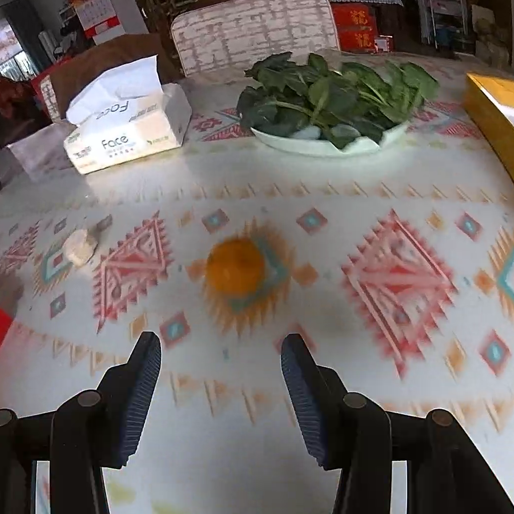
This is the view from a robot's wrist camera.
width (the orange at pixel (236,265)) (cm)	3.0
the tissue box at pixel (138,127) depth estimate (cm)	28.6
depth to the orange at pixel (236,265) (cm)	15.6
